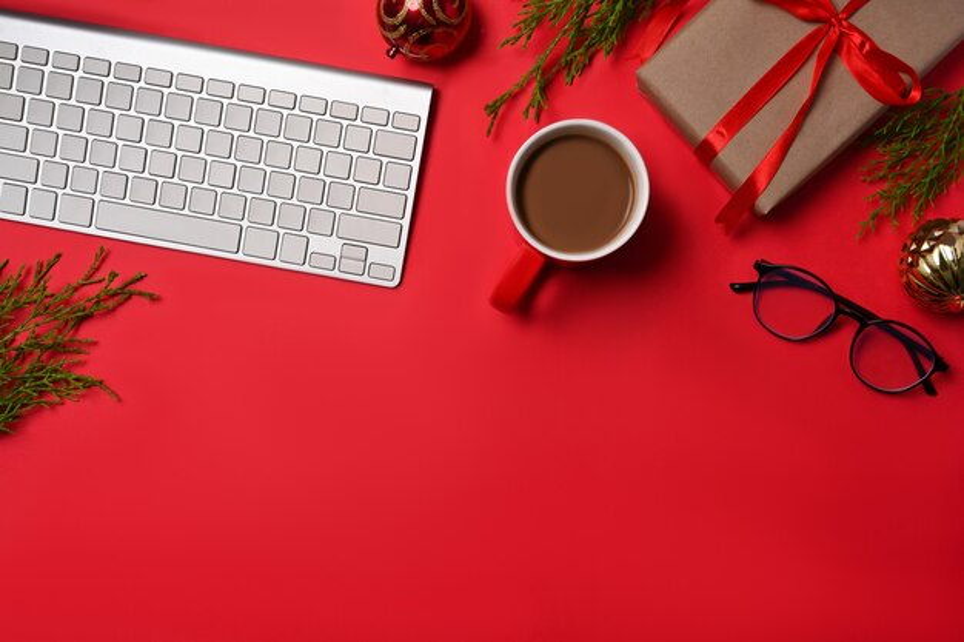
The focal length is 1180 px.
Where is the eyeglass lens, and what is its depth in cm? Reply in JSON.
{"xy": [890, 356], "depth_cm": 74.5}
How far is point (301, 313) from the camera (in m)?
0.737
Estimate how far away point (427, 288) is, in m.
0.738
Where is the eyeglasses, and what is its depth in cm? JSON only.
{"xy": [818, 313], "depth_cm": 74.4}
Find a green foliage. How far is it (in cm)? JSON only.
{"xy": [917, 156], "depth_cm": 72.9}
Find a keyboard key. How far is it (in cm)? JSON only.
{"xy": [168, 227], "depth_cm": 72.0}
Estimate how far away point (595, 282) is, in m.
0.741
